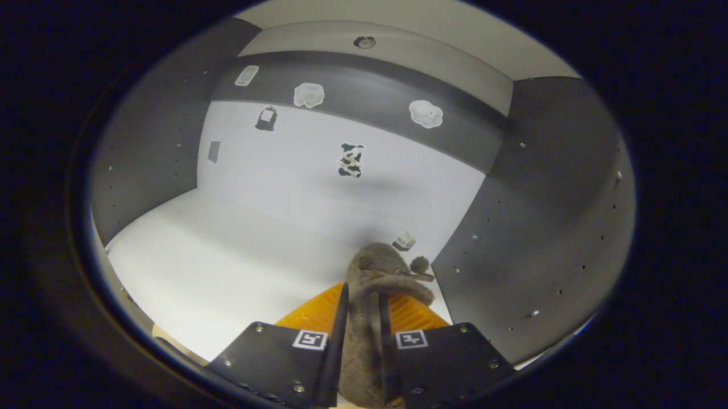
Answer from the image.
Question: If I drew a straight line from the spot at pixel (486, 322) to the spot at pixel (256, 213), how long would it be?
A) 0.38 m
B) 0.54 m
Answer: A) 0.38 m

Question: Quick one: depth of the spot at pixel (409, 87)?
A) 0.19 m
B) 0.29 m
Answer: A) 0.19 m

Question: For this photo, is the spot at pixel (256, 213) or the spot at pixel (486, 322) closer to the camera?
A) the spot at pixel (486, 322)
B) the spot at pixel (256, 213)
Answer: A) the spot at pixel (486, 322)

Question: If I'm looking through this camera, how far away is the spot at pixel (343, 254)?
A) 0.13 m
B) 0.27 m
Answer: B) 0.27 m

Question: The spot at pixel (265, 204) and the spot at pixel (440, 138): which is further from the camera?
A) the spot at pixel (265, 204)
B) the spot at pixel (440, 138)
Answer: A) the spot at pixel (265, 204)

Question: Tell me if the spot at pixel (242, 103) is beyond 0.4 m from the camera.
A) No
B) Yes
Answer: A) No

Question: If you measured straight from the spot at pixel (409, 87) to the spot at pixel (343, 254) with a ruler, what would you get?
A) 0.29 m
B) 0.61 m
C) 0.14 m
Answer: A) 0.29 m

